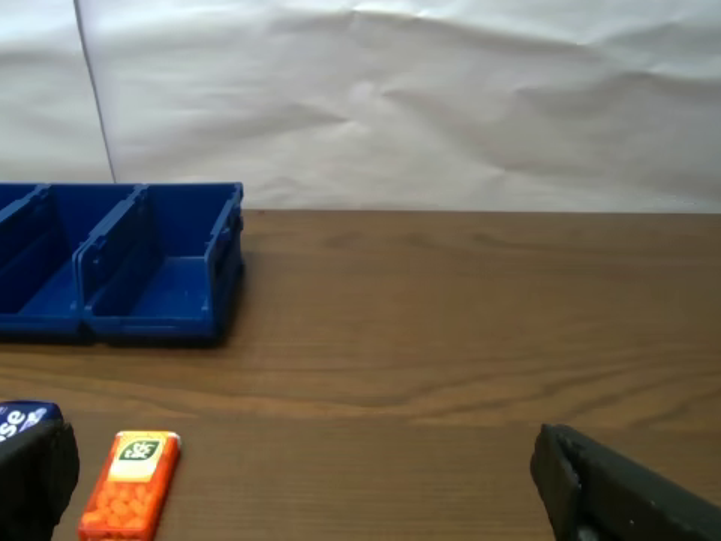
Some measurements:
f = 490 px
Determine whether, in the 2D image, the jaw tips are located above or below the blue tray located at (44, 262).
below
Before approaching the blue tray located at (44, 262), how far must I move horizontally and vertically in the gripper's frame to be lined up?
0.257 m left and 0.135 m down
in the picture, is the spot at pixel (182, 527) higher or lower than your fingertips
lower
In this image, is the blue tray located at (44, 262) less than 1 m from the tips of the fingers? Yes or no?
yes
